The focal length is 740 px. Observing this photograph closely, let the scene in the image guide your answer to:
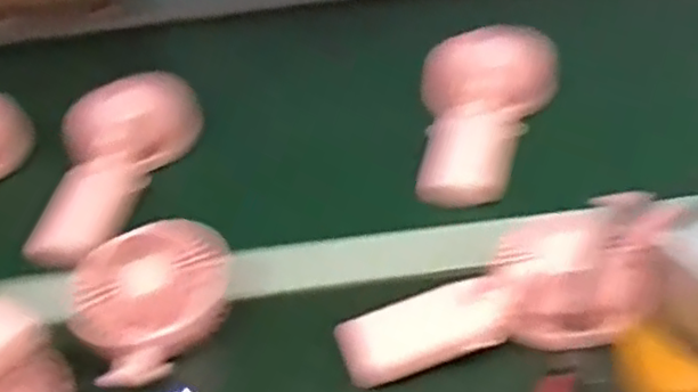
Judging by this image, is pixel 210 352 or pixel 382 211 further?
pixel 382 211

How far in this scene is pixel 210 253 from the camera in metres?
0.491

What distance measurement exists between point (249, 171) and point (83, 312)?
22.3cm

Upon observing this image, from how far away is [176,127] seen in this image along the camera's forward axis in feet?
2.061

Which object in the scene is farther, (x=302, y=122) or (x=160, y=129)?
(x=302, y=122)

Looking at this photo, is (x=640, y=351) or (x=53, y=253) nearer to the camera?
(x=640, y=351)

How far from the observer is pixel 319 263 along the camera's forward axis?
20.55 inches

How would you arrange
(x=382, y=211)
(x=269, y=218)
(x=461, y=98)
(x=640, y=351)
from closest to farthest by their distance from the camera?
(x=640, y=351)
(x=461, y=98)
(x=269, y=218)
(x=382, y=211)

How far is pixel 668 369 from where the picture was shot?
16.75 inches

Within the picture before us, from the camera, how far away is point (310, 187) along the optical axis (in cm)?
69.3

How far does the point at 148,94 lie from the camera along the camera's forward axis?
1.991 feet

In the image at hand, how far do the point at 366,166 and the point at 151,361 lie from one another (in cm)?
33.3

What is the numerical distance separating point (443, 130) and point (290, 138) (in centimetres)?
15.8

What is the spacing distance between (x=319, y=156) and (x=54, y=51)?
1.190 feet

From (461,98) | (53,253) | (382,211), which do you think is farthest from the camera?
(382,211)

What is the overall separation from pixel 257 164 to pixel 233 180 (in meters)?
0.029

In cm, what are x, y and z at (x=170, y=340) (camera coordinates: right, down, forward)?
(-11.1, 9.0, 46.2)

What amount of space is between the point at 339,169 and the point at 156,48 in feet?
0.931

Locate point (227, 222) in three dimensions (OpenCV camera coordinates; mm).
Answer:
(-103, 23, 632)

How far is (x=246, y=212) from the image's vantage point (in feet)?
2.121

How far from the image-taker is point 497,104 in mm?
597

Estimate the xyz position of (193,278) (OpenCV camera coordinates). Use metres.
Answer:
(-0.101, 0.054, 0.484)

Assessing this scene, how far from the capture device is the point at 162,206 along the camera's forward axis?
1.898 feet
